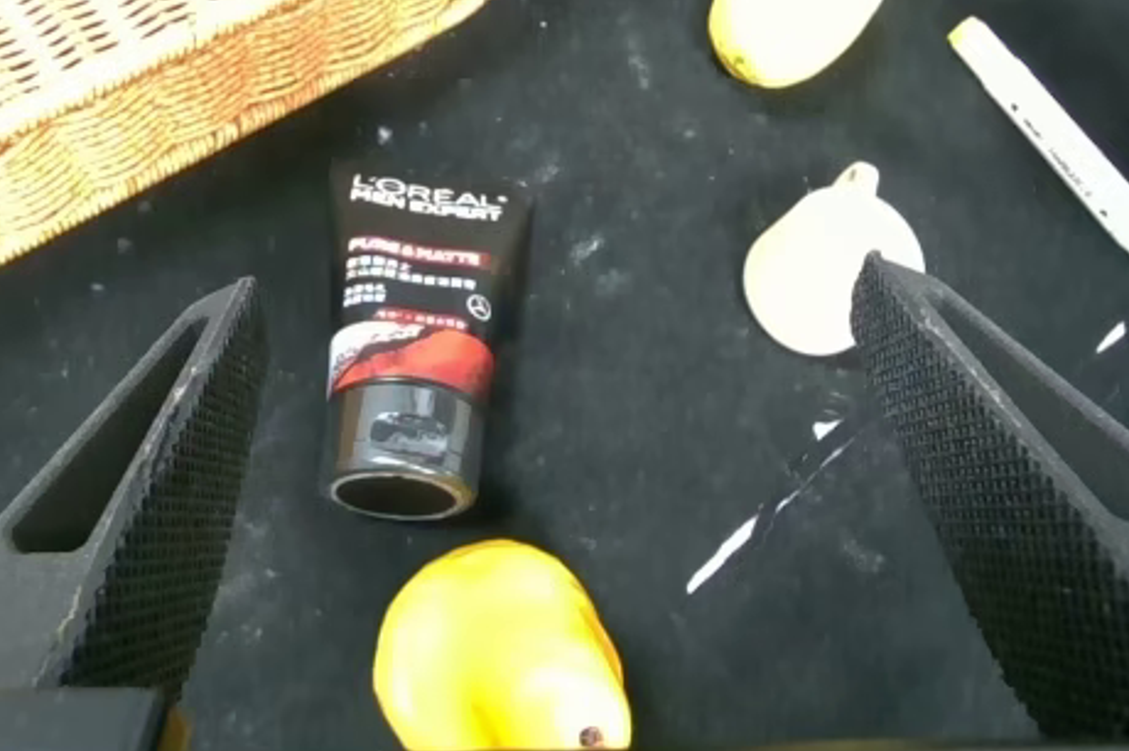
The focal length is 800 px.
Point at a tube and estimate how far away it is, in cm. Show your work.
Pixel: (430, 239)
Edges: (395, 519), (432, 185)
Size in pixels = √((432 − 395)² + (519 − 185)²) = 336 px
Actual size ≈ 12.2 cm
Depth = focal length × actual size / size in pixels = 800 × 12.2 / 336 = 29.0 cm
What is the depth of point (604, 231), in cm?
31.1
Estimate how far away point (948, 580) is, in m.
0.29
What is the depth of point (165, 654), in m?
0.08
